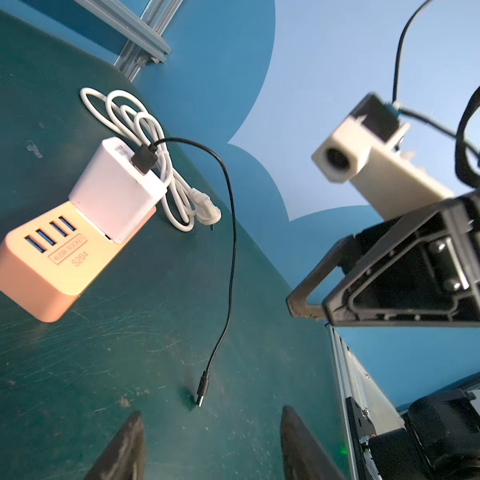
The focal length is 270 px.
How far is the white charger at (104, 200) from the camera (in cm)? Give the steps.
Physical size ≈ 5.0 cm
Edges: (87, 219), (135, 167)
Size in pixels = √((135 − 87)² + (219 − 167)²) = 71 px
Distance = focal length × physical size ÷ size in pixels = 270 × 5.0 ÷ 71 = 19.0 cm
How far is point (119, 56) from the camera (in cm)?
49.5
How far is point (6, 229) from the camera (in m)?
0.174
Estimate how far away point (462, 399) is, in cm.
32.5
